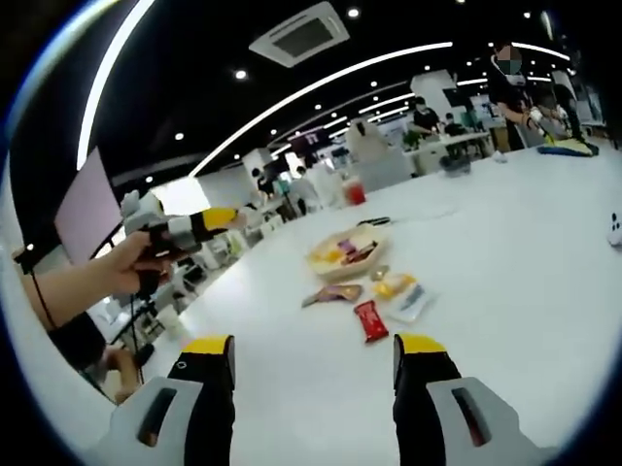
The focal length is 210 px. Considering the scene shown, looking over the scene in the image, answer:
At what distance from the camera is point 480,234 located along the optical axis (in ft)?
1.015

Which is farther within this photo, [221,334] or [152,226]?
[221,334]

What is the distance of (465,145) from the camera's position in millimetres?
2770

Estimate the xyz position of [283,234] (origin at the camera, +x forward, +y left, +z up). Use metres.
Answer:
(1.068, 0.166, 0.033)

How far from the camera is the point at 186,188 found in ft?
15.072

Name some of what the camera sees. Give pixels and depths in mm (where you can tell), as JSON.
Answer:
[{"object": "plate", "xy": [339, 262]}, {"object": "dark red wrapper", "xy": [360, 253], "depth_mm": 440}, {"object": "brown wrapper", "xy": [330, 292], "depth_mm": 366}, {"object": "red packet", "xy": [369, 319], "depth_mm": 262}]

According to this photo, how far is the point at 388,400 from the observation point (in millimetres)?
151

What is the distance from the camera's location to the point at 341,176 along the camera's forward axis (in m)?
0.956

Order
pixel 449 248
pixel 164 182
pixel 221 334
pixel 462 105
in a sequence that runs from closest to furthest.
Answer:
pixel 449 248 < pixel 221 334 < pixel 462 105 < pixel 164 182

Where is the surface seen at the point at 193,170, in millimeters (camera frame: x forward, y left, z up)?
(4575, 3229, 1882)

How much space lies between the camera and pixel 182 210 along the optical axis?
443.7cm

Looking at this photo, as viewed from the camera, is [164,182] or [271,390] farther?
[164,182]

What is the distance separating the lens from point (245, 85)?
256.2 cm

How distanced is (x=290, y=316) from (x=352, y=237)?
0.922 feet

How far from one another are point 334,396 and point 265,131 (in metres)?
6.049

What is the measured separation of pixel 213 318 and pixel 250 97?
3.911 meters

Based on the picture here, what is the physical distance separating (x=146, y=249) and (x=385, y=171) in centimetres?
163.8

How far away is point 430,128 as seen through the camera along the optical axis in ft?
9.804
